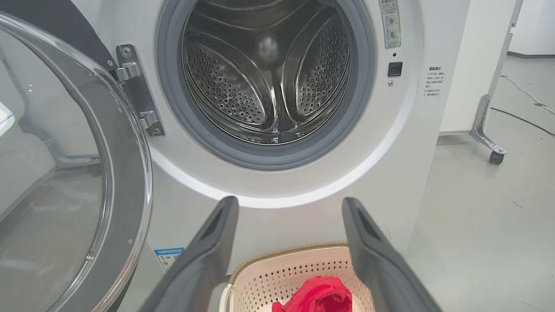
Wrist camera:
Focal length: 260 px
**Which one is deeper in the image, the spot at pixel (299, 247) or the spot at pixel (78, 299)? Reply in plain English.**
Looks like the spot at pixel (299, 247).

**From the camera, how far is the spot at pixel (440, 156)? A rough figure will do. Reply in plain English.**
102 centimeters from the camera.

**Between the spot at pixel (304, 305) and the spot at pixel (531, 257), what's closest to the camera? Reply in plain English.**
The spot at pixel (304, 305) is nearer.

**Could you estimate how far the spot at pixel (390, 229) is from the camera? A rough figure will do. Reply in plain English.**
It's about 55 centimeters away.

